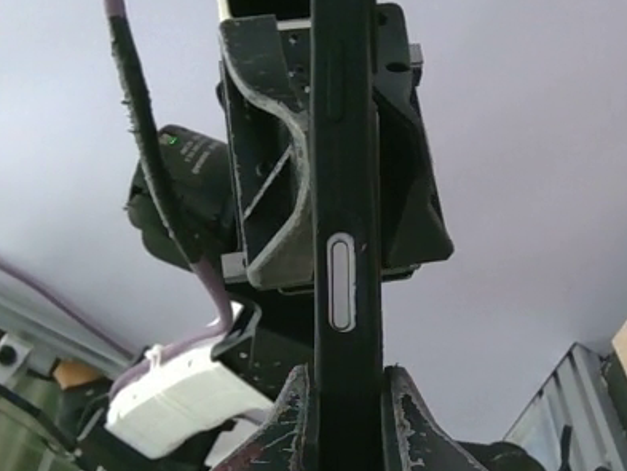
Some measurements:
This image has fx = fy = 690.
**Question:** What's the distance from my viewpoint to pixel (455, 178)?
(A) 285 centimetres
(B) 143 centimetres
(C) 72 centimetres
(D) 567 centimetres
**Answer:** (C) 72 centimetres

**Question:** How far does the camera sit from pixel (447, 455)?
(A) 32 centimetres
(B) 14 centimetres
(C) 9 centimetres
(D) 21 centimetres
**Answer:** (C) 9 centimetres

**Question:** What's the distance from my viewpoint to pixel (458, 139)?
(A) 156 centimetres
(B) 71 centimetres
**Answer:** (B) 71 centimetres

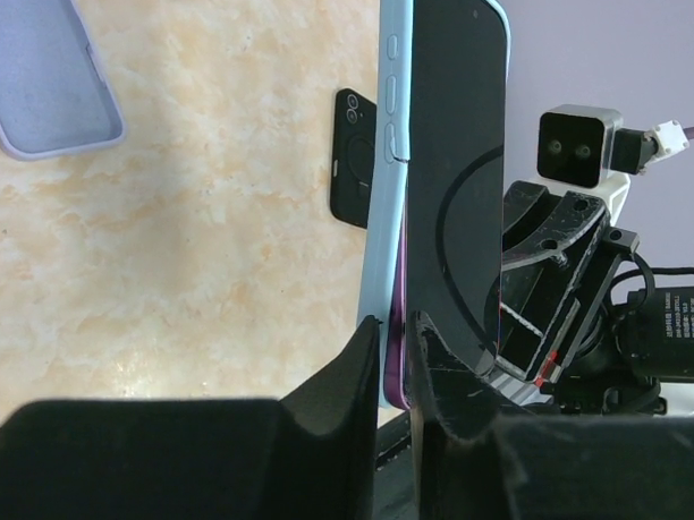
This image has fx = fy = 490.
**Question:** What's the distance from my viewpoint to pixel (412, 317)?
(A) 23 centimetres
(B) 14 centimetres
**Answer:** (B) 14 centimetres

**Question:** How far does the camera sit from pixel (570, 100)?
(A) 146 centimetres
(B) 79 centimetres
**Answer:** (B) 79 centimetres

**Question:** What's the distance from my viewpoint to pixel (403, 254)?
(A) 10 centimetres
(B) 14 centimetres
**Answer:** (B) 14 centimetres

